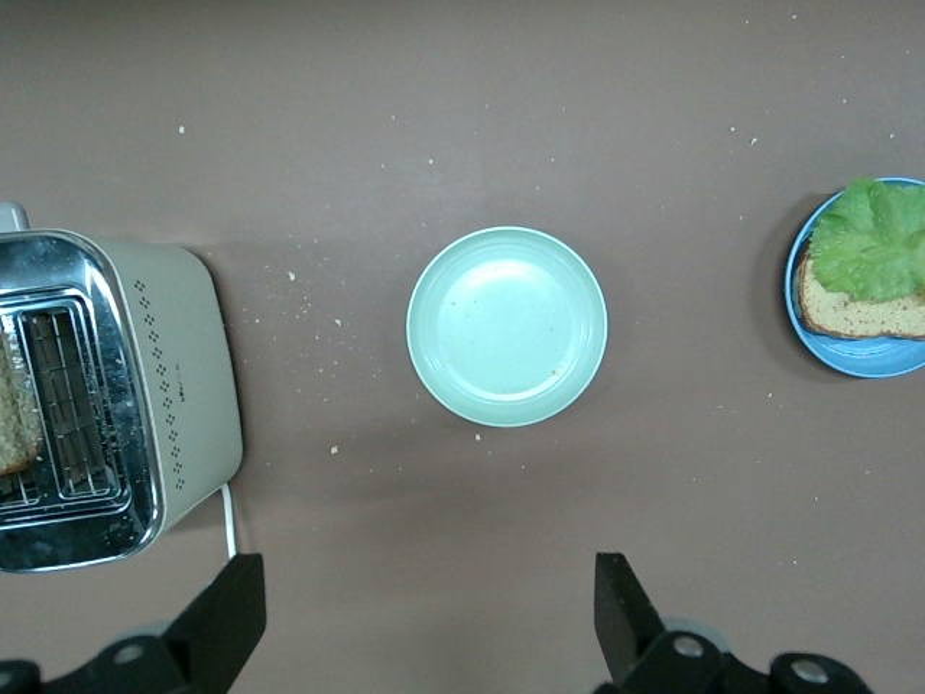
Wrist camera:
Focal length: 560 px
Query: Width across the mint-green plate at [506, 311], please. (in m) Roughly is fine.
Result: 0.20
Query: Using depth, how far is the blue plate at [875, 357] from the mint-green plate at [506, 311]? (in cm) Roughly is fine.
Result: 39
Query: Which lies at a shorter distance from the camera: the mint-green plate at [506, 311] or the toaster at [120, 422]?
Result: toaster
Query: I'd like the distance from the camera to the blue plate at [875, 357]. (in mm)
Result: 575
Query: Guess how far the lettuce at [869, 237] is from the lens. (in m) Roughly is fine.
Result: 0.54
